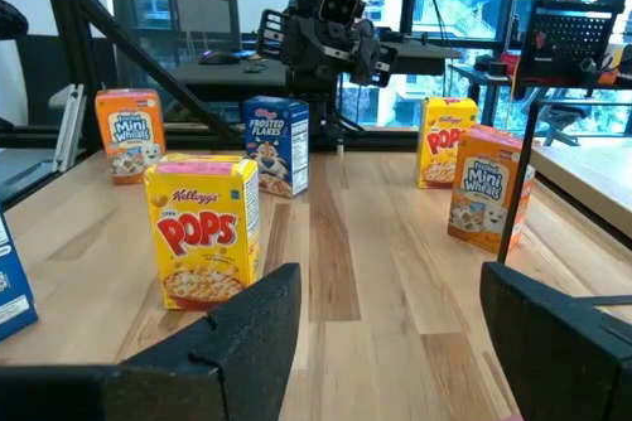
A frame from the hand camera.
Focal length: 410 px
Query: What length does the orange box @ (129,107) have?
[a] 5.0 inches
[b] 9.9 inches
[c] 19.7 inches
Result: a
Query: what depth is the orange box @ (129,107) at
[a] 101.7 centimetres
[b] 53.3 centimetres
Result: b
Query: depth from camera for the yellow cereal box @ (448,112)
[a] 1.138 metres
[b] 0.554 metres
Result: b
